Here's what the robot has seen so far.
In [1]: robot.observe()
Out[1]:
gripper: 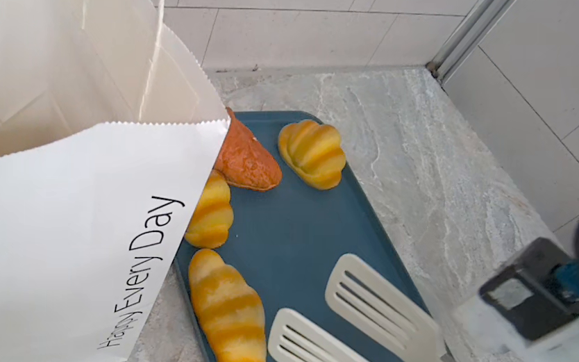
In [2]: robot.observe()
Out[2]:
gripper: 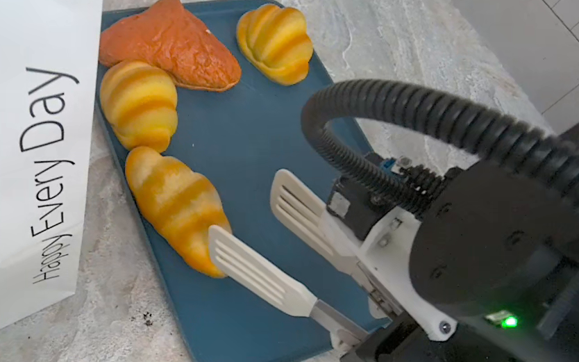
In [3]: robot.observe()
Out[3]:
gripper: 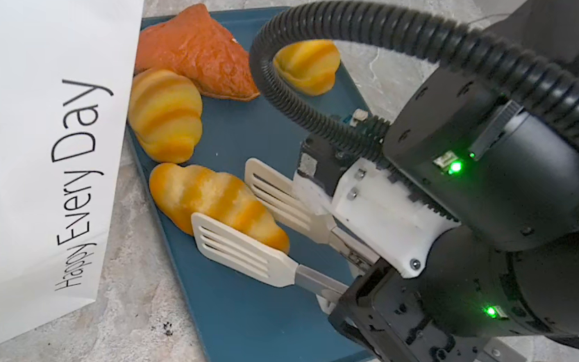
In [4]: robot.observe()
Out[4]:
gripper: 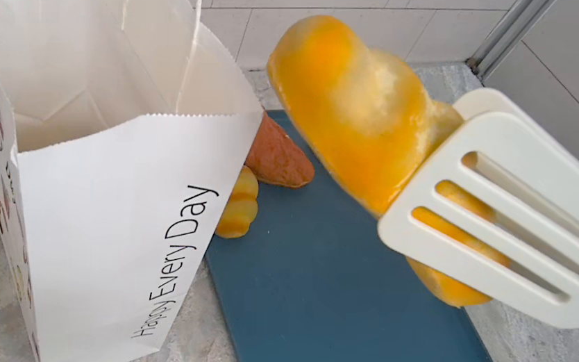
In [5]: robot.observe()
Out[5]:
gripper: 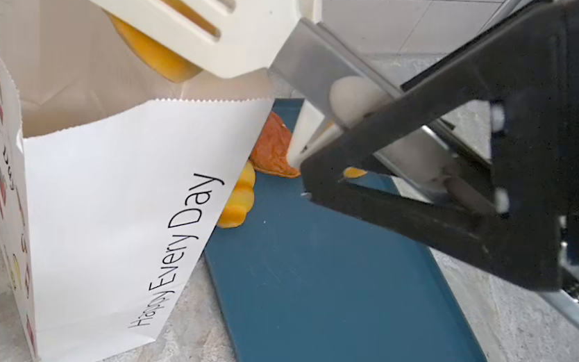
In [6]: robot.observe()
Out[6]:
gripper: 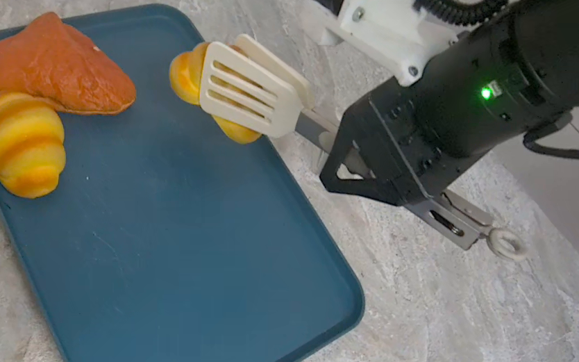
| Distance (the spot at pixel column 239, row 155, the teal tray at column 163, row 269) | 148 mm. |
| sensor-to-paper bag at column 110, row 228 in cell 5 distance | 221 mm. |
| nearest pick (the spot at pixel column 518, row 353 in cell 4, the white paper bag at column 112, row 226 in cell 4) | The white paper bag at column 112, row 226 in cell 4. |
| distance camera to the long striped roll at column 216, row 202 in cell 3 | 373 mm. |
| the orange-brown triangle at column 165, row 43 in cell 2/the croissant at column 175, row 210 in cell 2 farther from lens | The orange-brown triangle. |
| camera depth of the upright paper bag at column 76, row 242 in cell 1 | 204 mm. |
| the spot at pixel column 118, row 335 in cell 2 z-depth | 338 mm. |
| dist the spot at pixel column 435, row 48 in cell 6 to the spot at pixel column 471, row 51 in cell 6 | 32 mm. |
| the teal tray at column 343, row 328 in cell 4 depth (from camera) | 496 mm. |
